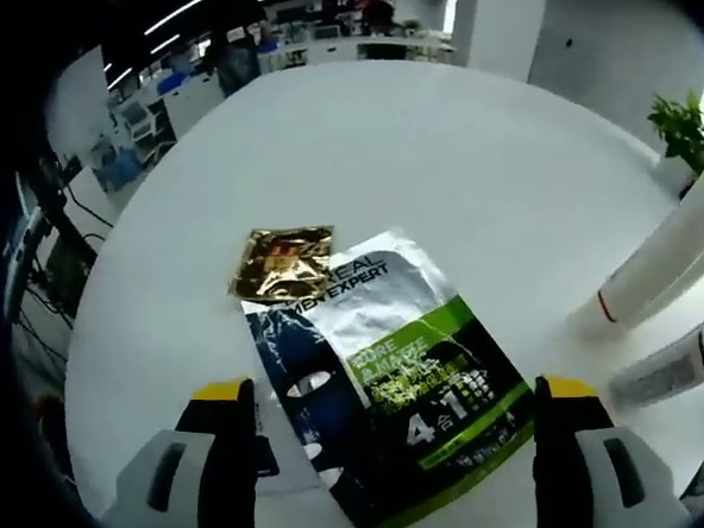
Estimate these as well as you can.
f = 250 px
Query: depth from camera for the gold sachet located at (282, 264)
Result: Looks like 163 millimeters.
Query: what is distance of the green-and-silver sachet located at (398, 384) to the camera
Result: It's 113 millimeters away.
Query: What's the distance from my viewpoint to the white round table located at (457, 161)?
Result: That's 225 millimeters.
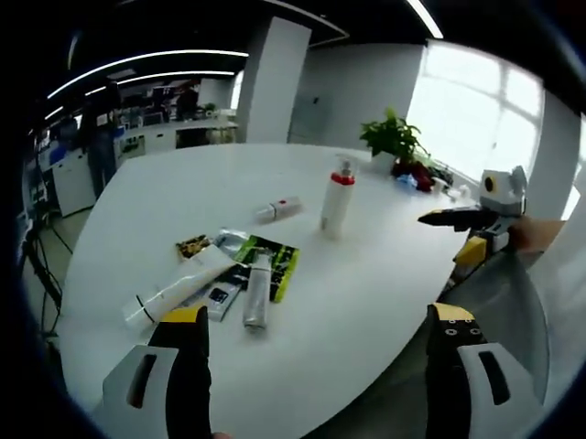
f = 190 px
Query: depth from camera for the silvery tube located at (257, 291)
Result: Looks like 218 millimeters.
Query: what is distance of the white table located at (384, 293) to the camera
Result: It's 290 millimeters away.
Query: What's the distance from my viewpoint to the long white tube located at (179, 282)?
Result: That's 198 millimeters.
